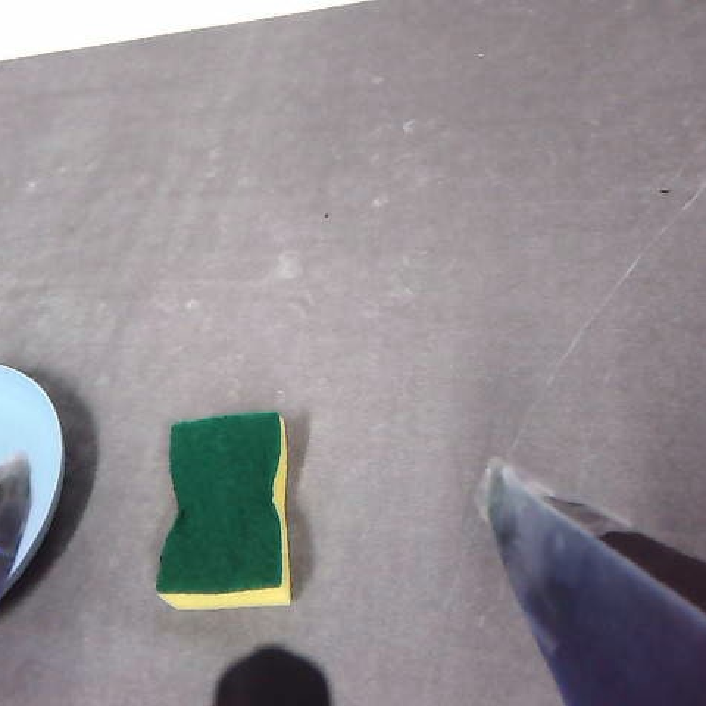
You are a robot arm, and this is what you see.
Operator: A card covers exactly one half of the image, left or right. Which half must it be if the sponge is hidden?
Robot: left
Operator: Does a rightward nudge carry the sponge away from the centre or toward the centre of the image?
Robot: toward the centre
